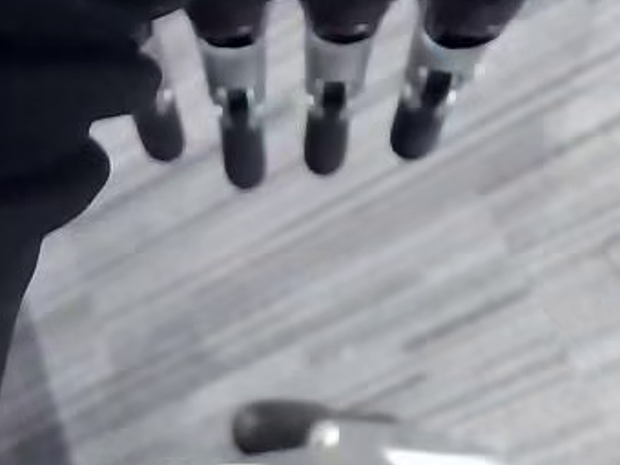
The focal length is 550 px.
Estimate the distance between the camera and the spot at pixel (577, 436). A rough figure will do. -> It's 51 cm away.
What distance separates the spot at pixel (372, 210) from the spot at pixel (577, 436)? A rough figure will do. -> 29 cm
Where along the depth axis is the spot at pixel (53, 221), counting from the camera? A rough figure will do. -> The spot at pixel (53, 221) sits about 6 cm away.
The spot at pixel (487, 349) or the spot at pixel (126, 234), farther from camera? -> The more distant is the spot at pixel (126, 234).
